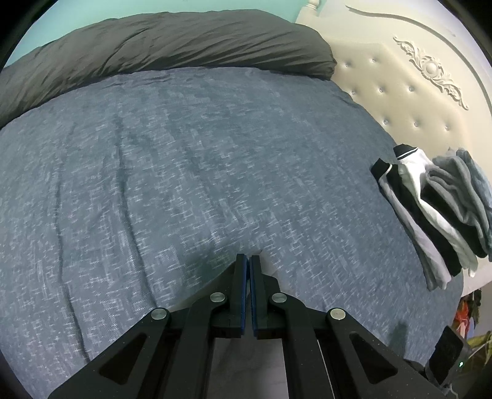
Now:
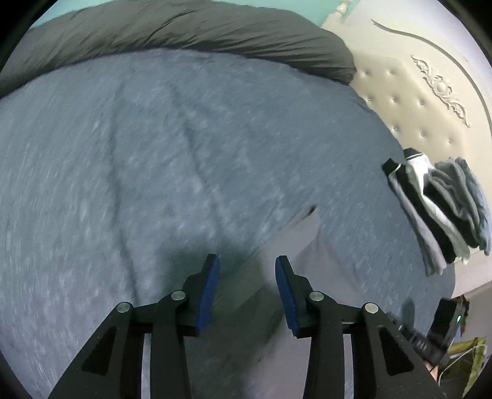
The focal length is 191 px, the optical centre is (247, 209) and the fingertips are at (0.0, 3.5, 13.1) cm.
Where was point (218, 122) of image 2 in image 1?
[159, 153]
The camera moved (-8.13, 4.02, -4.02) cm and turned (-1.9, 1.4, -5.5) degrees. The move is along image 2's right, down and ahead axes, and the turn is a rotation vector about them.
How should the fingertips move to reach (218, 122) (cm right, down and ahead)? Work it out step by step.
Same point in image 1: (159, 153)
Lens distortion: too large to triangulate
Depth by eye ≈ 28.3 cm
Right of the camera ≈ -4.7 cm
Down from the camera ≈ -14.2 cm
Offset = (right, down, depth) - fingertips = (-4.7, -14.2, 28.3) - (0.0, 3.5, 13.1) = (-4.7, -17.7, 15.2) cm
Would closing now pinch that exact spot? no
